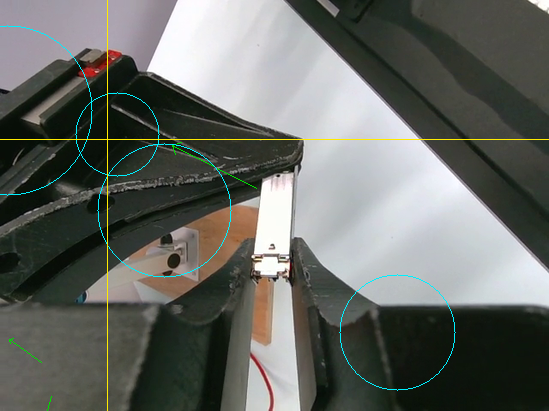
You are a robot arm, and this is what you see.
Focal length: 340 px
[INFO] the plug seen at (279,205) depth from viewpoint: 135 mm
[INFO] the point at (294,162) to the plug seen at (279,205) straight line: 20 mm
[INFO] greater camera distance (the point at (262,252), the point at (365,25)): the point at (365,25)
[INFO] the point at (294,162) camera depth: 140 mm
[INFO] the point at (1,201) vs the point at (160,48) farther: the point at (160,48)
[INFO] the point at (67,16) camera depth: 600 mm
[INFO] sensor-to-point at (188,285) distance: 661 mm
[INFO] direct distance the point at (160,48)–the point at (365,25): 446 mm
